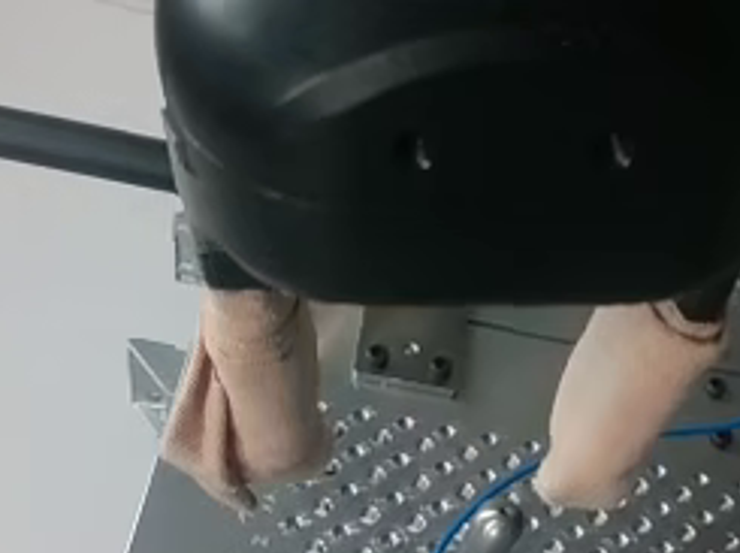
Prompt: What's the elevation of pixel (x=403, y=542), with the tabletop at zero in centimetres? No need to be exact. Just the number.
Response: 0

